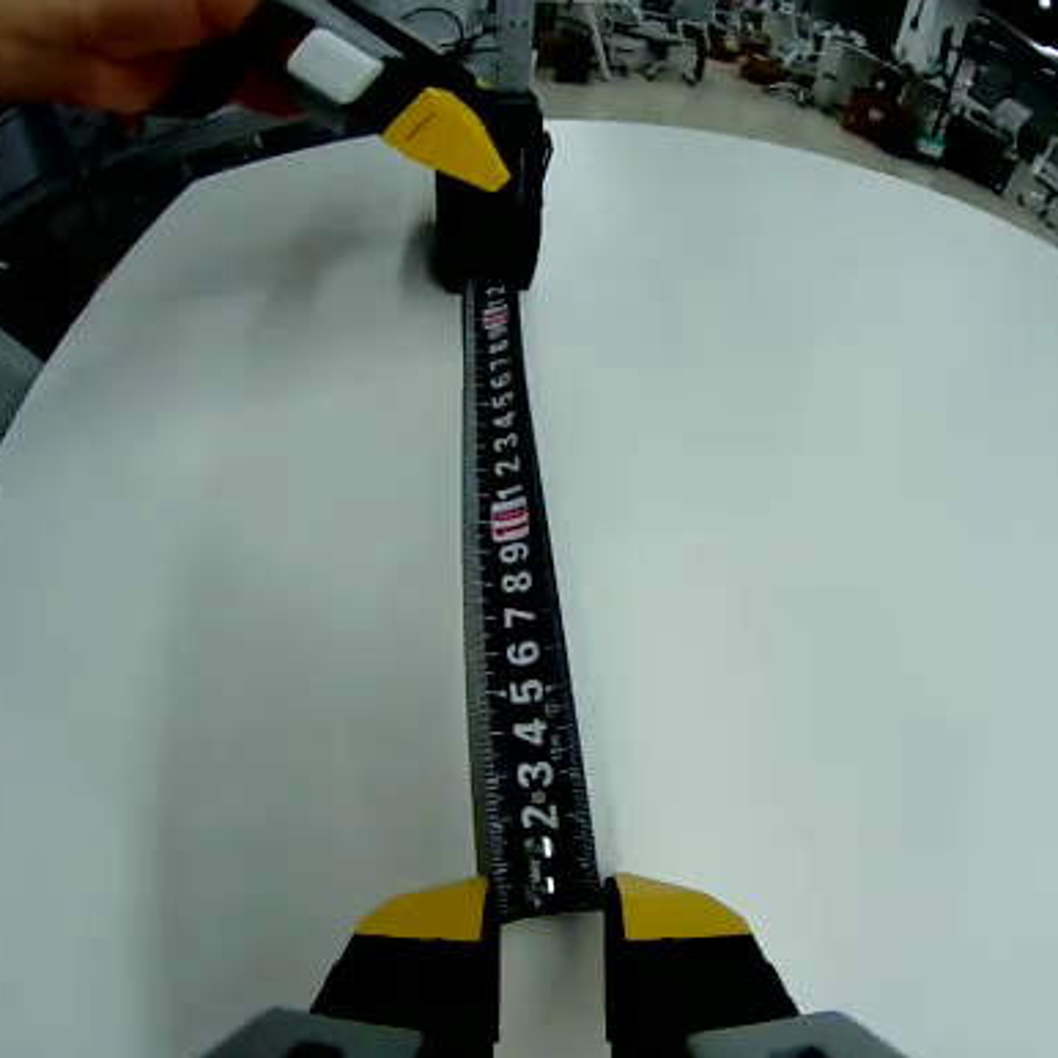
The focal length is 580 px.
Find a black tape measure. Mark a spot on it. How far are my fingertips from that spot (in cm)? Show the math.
Where the fingertips would meet: at (579, 871), depth ≈ 12.5 cm
Black tape measure: at (530, 785), depth ≈ 12.3 cm
Ahead = object depth - fingertip depth = 12.3 - 12.5 = -0.2 cm
Right of the fingertips ≈ -1.1 cm
Down from the fingertips ≈ -2.2 cm
Total distance = √(ahead² + right² + down²) = √((-0.2)² + (-1.1)² + (-2.2)²) = 2.5 cm
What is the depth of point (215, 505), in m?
0.173
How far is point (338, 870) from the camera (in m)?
0.127
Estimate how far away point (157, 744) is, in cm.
13.7
